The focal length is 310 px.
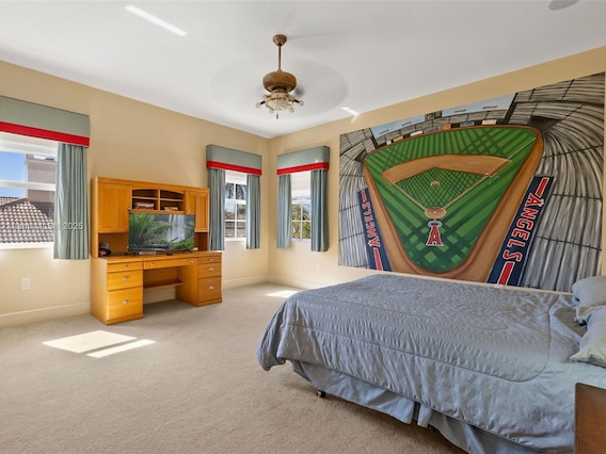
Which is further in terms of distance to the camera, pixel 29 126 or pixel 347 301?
pixel 29 126

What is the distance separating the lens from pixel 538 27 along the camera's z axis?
2.72 meters

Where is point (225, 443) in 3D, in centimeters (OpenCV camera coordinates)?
(-41, 114, 160)

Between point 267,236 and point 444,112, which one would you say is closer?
point 444,112

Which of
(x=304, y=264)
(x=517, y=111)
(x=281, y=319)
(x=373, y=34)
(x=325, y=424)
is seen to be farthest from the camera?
(x=304, y=264)

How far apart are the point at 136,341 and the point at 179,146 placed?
9.47ft

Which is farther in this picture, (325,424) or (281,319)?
(281,319)

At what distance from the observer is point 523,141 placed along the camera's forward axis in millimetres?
3391

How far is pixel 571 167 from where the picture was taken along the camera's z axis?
10.3 feet

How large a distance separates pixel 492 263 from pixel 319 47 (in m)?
2.93

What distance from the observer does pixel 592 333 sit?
1.38 metres

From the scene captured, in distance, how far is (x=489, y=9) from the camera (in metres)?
2.48

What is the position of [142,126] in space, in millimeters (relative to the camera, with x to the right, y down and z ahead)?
(-2229, -1395, 4163)

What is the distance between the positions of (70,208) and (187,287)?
1731 mm

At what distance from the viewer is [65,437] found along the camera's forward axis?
1.58 metres

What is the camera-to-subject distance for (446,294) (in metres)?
2.44

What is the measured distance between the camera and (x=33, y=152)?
132 inches

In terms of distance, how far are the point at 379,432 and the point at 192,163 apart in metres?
4.27

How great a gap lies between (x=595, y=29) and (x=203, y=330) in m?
4.56

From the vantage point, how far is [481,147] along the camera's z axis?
11.9ft

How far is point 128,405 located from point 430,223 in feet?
11.8

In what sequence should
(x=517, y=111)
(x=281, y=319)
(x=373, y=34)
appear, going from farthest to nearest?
(x=517, y=111) → (x=373, y=34) → (x=281, y=319)

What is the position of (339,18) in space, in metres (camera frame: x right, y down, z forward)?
(0.30, -1.71, 2.55)
